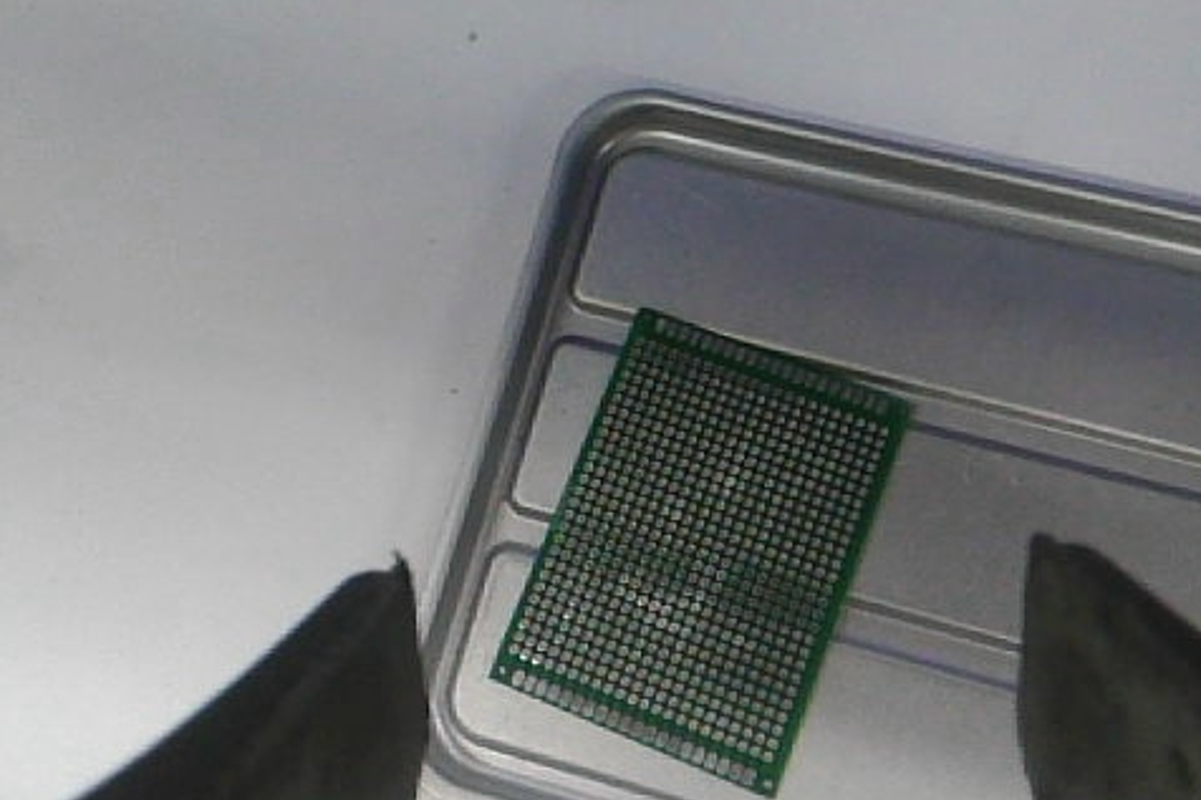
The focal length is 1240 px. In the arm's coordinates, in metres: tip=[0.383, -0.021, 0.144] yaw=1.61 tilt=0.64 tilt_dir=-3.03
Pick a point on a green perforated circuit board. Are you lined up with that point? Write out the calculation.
Green perforated circuit board: pixel (695, 566)
Where the gripper would land if lowered straight down: (764, 660)
Offset right in the picture ≈ -0.013 m
Offset up in the picture ≈ 0.018 m
Picture right, in the arm's axes = (cos(yaw), sin(yaw)) = (cos(1.61), sin(1.61)) = (-0.039, 0.999)
Picture up, in the arm's axes = (-sin(yaw), cos(yaw)) = (-0.999, -0.039)
Move = offset right · picture right + offset up · picture up = -0.013 · (-0.039, 0.999) + 0.018 · (-0.999, -0.039) = (-0.017, -0.014) m
Target = tip + move = (0.383, -0.021) + (-0.017, -0.014) = (0.366, -0.035) m
Length of the move = √((-0.017)² + (-0.014)²) = 0.022 m
Lined up (within 0.02 m)? 0.022 ≥ 0.02, so no
